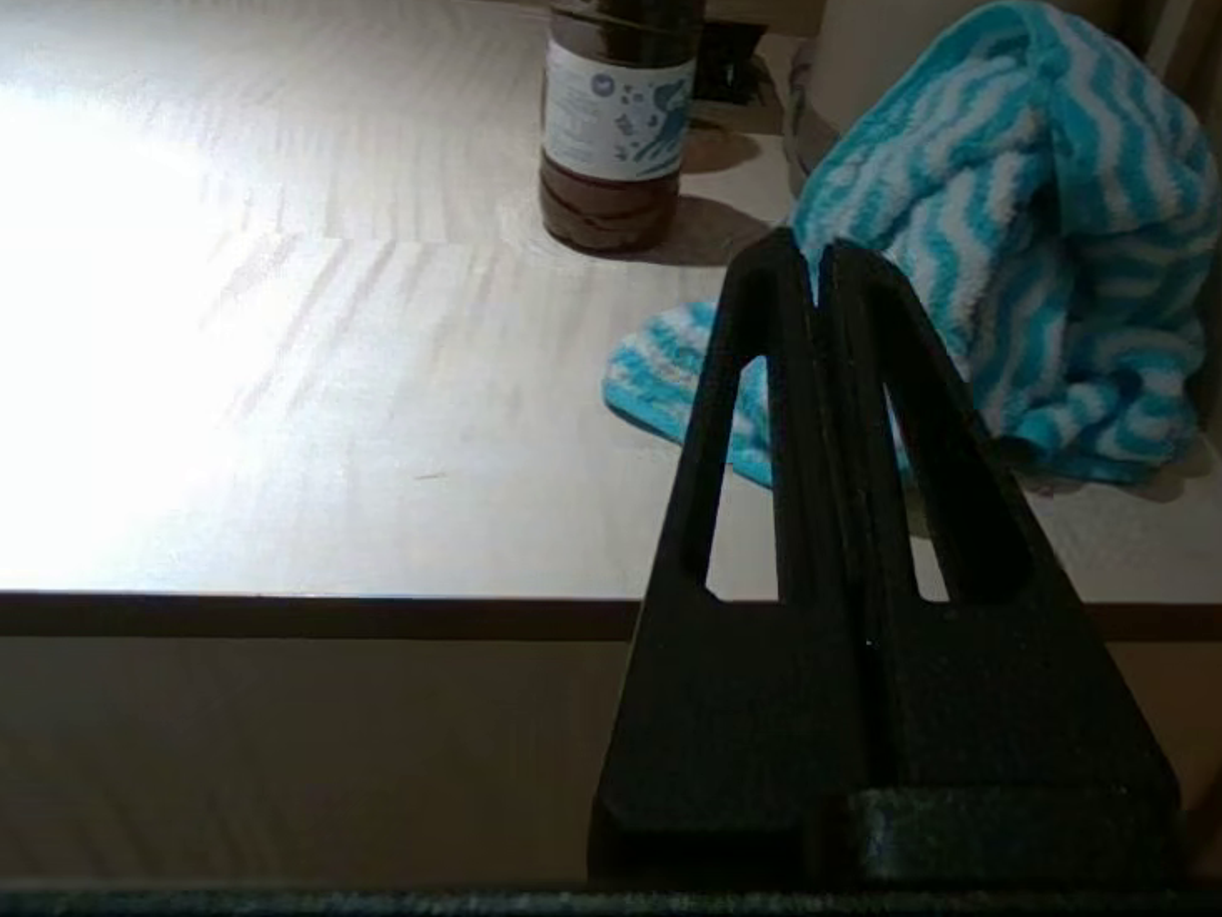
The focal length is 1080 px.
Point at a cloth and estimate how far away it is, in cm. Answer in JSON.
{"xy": [1019, 176], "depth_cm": 37.9}
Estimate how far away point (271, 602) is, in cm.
31.6
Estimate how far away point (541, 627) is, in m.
0.335
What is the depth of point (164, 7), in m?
0.653
